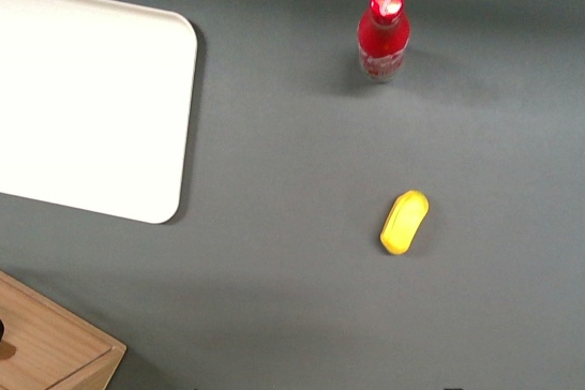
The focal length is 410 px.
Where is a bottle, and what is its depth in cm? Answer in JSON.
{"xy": [383, 39], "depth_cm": 37.4}
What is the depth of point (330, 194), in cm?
54.4
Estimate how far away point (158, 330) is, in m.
0.593
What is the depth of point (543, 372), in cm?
57.6
